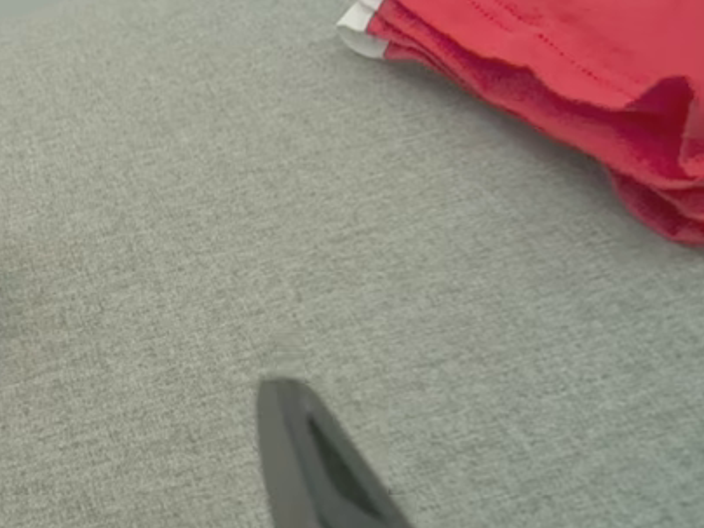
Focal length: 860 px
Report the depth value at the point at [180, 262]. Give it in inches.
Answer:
about 9.3 in
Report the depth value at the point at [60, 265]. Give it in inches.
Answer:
about 9.2 in
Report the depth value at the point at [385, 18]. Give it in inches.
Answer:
about 12.2 in
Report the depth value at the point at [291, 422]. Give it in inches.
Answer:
about 3.9 in
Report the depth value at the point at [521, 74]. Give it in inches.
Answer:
about 10.8 in
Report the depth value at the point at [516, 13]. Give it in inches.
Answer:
about 11.3 in
